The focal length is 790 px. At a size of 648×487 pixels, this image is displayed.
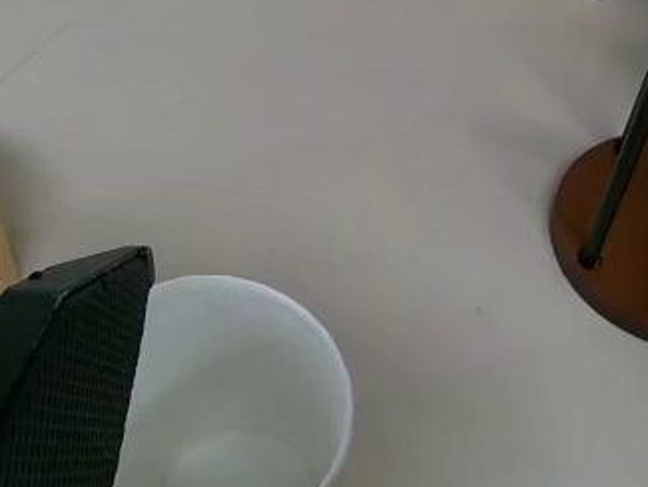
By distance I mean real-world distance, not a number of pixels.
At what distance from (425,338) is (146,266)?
0.687ft

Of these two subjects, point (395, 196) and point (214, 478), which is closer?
point (214, 478)

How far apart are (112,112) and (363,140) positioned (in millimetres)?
121

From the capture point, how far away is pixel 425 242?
0.326 metres

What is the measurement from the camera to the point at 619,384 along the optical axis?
28.7 centimetres

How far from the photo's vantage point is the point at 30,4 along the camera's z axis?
42.7 cm

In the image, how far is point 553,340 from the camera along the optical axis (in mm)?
298

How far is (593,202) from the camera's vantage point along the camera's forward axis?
0.320m

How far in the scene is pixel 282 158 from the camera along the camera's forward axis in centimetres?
35.4

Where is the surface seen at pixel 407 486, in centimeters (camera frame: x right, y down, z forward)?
(2.8, 8.2, 27.0)

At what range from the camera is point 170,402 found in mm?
241

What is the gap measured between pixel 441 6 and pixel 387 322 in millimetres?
190

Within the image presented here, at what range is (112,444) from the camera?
0.299 ft

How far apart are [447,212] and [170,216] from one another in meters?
0.118

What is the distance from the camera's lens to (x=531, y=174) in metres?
0.342

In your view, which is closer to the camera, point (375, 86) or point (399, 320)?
point (399, 320)

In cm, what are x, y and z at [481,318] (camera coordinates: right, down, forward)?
(6.1, 2.9, 30.5)

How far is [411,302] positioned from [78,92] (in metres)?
0.196

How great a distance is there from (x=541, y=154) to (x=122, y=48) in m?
0.215

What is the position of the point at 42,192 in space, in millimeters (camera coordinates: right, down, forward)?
(-124, -23, 349)

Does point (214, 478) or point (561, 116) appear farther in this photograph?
point (561, 116)
